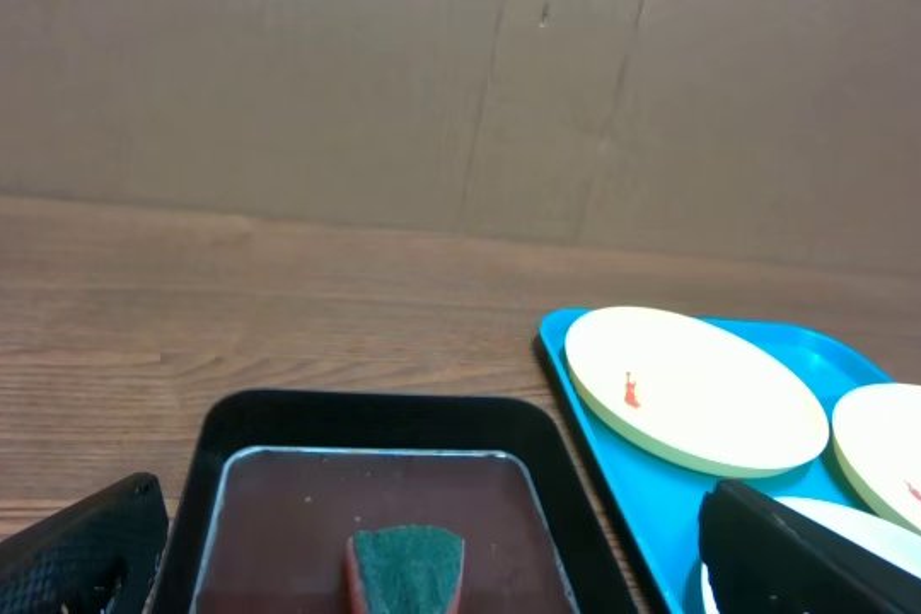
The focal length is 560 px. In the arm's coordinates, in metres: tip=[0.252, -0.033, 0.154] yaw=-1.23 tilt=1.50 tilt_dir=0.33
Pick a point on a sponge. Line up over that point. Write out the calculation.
Sponge: pixel (405, 560)
Going straight down, the gripper lands: below the picture
Offset right in the picture: about 0.010 m
Offset up in the picture: about 0.086 m
Picture right, in the arm's axes = (cos(yaw), sin(yaw)) = (cos(-1.23), sin(-1.23)) = (0.334, -0.942)
Picture up, in the arm's axes = (-sin(yaw), cos(yaw)) = (0.942, 0.334)
Move = offset right * picture right + offset up * picture up = 0.010 * (0.334, -0.942) + 0.086 * (0.942, 0.334) = (0.084, 0.019) m
Goal = tip + move = (0.252, -0.033) + (0.084, 0.019) = (0.336, -0.014) m
Distance to move = sqrt(0.084^2 + 0.019^2) = 0.086 m
Lined up before the move (within 0.02 m)? 0.086 >= 0.02, so no
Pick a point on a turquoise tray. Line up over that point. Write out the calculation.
Turquoise tray: pixel (655, 492)
Going straight down, the gripper lands: below the picture
Offset right in the picture: about 0.162 m
Offset up in the picture: about 0.166 m
Picture right, in the arm's axes = (cos(yaw), sin(yaw)) = (cos(-1.23), sin(-1.23)) = (0.334, -0.942)
Picture up, in the arm's axes = (-sin(yaw), cos(yaw)) = (0.942, 0.334)
Move = offset right * picture right + offset up * picture up = 0.162 * (0.334, -0.942) + 0.166 * (0.942, 0.334) = (0.210, -0.097) m
Goal = tip + move = (0.252, -0.033) + (0.210, -0.097) = (0.462, -0.130) m
Distance to move = sqrt(0.210^2 + (-0.097)^2) = 0.231 m
Lined up before the move (within 0.02 m)? 0.231 >= 0.02, so no
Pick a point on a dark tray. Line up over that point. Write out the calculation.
Dark tray: pixel (321, 466)
Going straight down, the gripper lands: below the picture
Offset right in the picture: about -0.036 m
Offset up in the picture: about 0.156 m
Picture right, in the arm's axes = (cos(yaw), sin(yaw)) = (cos(-1.23), sin(-1.23)) = (0.334, -0.942)
Picture up, in the arm's axes = (-sin(yaw), cos(yaw)) = (0.942, 0.334)
Move = offset right * picture right + offset up * picture up = -0.036 * (0.334, -0.942) + 0.156 * (0.942, 0.334) = (0.135, 0.086) m
Goal = tip + move = (0.252, -0.033) + (0.135, 0.086) = (0.387, 0.053) m
Distance to move = sqrt(0.135^2 + 0.086^2) = 0.160 m
Lined up before the move (within 0.02 m)? 0.160 >= 0.02, so no
